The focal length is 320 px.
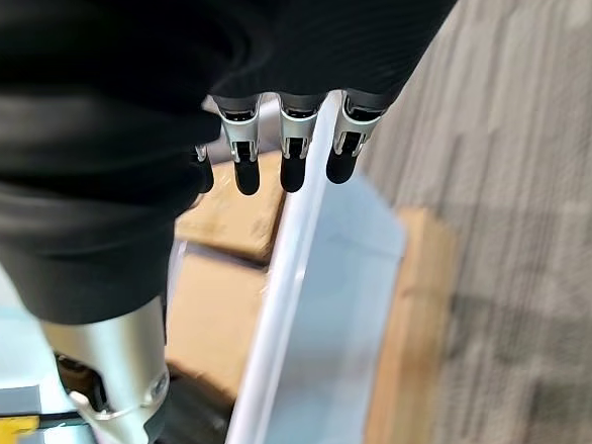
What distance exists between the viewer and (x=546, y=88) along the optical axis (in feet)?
2.083

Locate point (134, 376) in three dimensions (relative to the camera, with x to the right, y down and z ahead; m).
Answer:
(-0.036, 0.035, 0.068)

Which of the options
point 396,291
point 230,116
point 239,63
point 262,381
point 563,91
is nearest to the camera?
point 239,63

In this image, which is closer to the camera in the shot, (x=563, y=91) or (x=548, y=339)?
(x=548, y=339)

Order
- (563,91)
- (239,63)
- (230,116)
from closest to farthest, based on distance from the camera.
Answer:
(239,63)
(230,116)
(563,91)

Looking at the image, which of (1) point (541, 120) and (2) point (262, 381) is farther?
(1) point (541, 120)

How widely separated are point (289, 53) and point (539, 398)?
63.4cm

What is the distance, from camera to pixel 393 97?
112mm

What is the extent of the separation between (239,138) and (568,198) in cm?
63.0

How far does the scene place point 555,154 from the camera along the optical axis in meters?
0.592

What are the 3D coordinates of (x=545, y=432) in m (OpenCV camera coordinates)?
(0.366, 0.309, 0.468)

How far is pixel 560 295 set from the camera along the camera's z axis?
522 millimetres

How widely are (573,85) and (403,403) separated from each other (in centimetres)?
62.9

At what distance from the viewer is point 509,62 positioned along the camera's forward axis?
27.16 inches

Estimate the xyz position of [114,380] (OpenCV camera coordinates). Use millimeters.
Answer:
(-40, 35, 66)

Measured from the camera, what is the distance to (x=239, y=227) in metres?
0.365

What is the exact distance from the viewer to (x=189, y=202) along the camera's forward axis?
0.205 feet

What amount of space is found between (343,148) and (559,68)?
715 millimetres

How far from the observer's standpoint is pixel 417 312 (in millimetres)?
525

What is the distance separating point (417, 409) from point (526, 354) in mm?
193

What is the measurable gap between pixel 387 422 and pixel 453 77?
0.712 metres

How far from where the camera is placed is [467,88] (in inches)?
28.58

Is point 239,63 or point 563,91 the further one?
point 563,91
